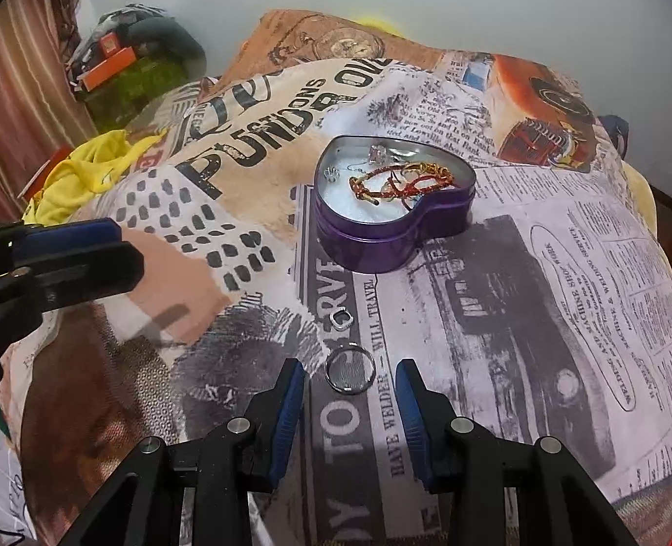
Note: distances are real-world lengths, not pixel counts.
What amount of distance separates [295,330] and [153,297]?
0.232ft

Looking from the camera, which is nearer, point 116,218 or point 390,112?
point 116,218

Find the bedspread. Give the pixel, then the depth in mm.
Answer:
[575, 264], 150 mm

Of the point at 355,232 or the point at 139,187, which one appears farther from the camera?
the point at 139,187

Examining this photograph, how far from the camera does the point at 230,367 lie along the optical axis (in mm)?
118

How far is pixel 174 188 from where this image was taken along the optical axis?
0.570 ft

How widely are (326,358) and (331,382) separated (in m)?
0.012

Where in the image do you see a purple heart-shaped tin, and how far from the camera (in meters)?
(395, 245), 0.150 meters

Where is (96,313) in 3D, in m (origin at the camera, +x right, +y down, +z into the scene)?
(-0.120, 0.017, 0.115)

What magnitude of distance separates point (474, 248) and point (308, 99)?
0.763 ft

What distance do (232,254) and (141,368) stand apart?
7.5 centimetres

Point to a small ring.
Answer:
(340, 318)

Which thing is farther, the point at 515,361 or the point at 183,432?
the point at 515,361

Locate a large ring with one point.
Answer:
[351,366]

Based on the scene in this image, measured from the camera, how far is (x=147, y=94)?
43.55 inches

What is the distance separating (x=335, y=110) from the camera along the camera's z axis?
237 millimetres

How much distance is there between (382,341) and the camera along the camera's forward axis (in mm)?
130

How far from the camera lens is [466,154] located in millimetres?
235

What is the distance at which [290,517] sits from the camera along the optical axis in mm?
80

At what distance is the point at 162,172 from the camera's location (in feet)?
0.572

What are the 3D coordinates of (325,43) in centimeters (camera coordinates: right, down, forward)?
(-2.4, -42.9, 44.4)
